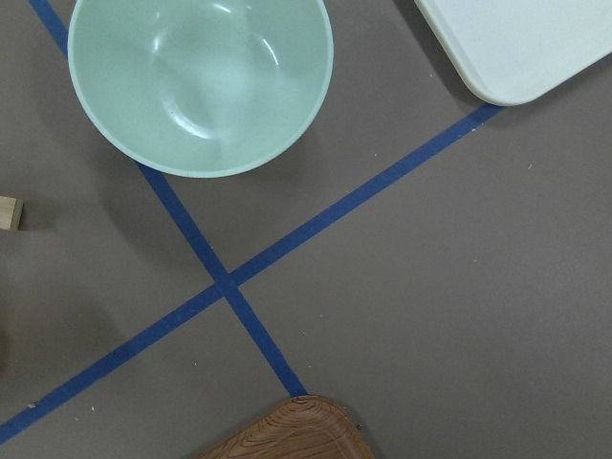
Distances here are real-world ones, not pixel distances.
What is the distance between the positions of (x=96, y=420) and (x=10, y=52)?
23.3 cm

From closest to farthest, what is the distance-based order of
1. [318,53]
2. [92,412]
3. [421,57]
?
[318,53]
[92,412]
[421,57]

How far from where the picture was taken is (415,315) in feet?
0.938

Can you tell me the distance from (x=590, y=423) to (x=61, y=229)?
1.184 ft

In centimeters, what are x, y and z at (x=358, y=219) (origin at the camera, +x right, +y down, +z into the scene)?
(3.3, -0.8, 28.6)

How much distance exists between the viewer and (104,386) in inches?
10.63

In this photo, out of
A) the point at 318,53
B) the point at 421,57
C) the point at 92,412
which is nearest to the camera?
the point at 318,53

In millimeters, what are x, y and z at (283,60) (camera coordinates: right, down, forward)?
(-13, -101, 263)

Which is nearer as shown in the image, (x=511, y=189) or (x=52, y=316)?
(x=52, y=316)

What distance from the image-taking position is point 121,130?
0.760ft

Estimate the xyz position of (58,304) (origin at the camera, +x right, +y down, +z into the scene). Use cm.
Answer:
(-15.1, 4.5, 27.0)

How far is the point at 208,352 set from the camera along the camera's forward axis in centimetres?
27.5

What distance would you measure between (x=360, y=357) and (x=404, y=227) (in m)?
0.088

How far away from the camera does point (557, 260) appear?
0.294 m

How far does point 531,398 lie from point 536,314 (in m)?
0.055

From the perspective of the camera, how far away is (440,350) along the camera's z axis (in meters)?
0.286

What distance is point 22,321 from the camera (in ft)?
0.881

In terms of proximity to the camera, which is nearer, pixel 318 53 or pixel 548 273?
pixel 318 53

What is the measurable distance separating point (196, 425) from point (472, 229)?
0.703 feet

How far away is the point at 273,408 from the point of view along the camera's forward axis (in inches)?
10.78

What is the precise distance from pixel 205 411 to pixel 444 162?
0.220 meters

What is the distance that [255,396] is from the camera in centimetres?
27.6

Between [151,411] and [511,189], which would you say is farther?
[511,189]
